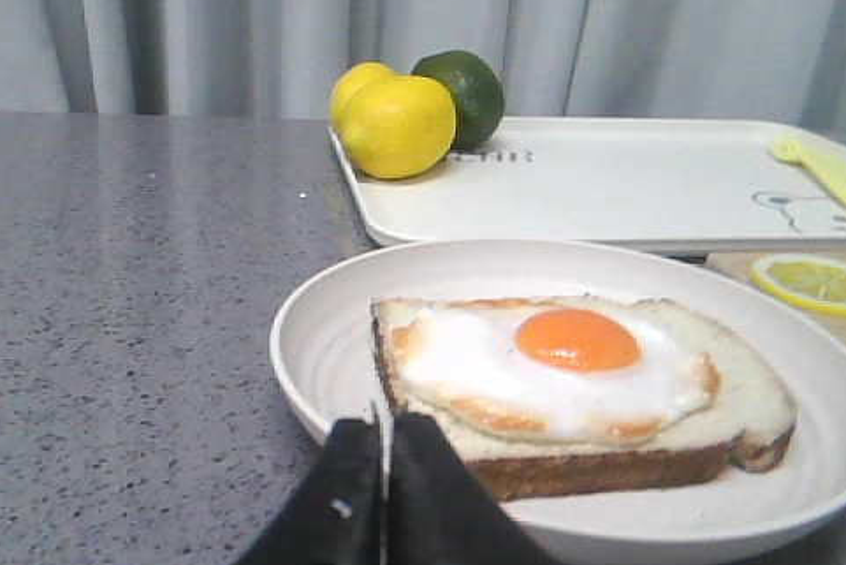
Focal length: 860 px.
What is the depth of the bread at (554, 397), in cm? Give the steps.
Actual size: about 13.2 cm
Edge pixels: (386, 399), (791, 395)
Size in the image = sqrt((791 - 386)^2 + (399 - 395)^2) = 405 px
Depth = focal length * actual size / size in the image = 860 * 13.2 / 405 = 28.0 cm
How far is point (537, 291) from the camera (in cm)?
37.1
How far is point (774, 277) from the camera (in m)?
0.375
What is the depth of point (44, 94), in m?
0.673
